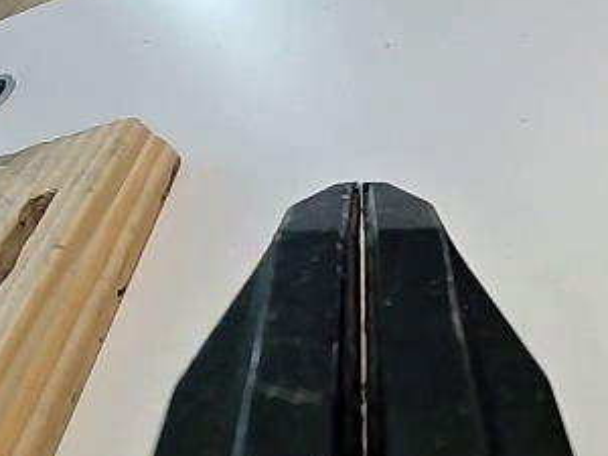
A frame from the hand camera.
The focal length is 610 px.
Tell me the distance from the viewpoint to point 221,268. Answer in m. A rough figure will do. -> approximately 0.19 metres
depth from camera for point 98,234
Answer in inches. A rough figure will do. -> approximately 8 inches
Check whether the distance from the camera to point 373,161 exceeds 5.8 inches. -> yes
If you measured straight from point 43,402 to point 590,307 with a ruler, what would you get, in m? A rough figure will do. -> approximately 0.14 metres
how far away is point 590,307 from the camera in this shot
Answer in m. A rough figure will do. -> approximately 0.13 metres
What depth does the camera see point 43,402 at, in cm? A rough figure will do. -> approximately 18 centimetres
